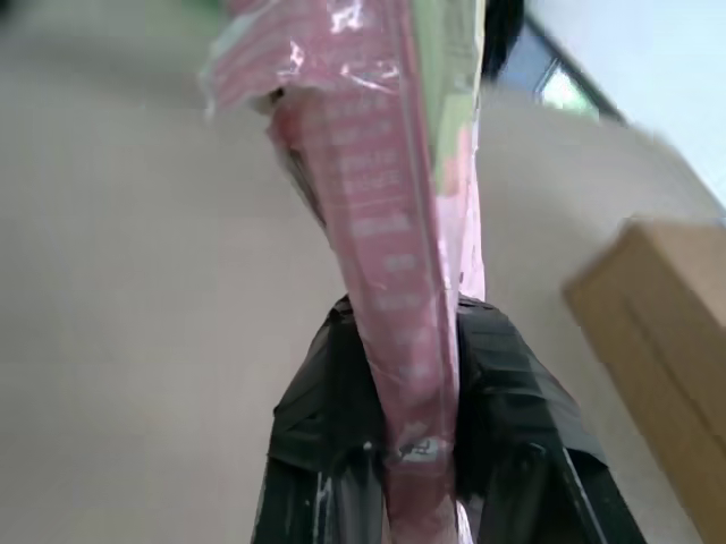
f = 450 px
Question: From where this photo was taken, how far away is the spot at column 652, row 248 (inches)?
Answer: about 11.4 in

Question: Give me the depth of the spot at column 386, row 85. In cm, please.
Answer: about 5.2 cm

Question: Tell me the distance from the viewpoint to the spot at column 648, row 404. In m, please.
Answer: about 0.297 m

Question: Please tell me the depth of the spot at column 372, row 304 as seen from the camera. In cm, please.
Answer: about 5.6 cm

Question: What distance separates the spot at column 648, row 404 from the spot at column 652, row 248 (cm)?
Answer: about 10.4 cm

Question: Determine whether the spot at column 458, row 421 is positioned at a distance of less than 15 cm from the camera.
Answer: yes

